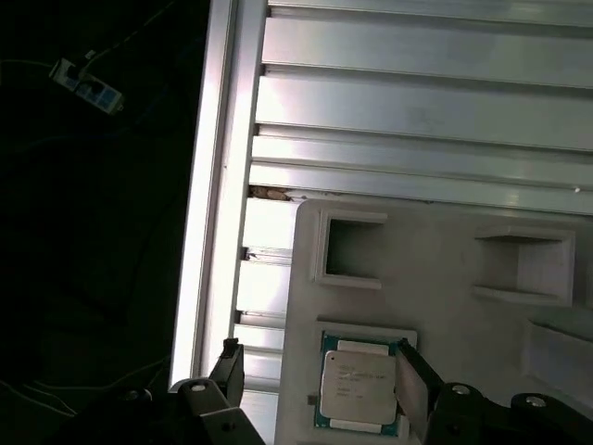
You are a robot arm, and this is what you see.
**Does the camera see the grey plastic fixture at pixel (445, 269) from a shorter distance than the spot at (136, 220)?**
Yes.

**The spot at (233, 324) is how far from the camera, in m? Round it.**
0.23 metres.

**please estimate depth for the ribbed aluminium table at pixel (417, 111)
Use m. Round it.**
0.23 metres.

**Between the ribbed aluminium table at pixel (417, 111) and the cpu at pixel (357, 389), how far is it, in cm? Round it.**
17 centimetres.

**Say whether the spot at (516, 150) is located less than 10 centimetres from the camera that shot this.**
No.

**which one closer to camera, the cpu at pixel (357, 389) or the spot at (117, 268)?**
The cpu at pixel (357, 389).

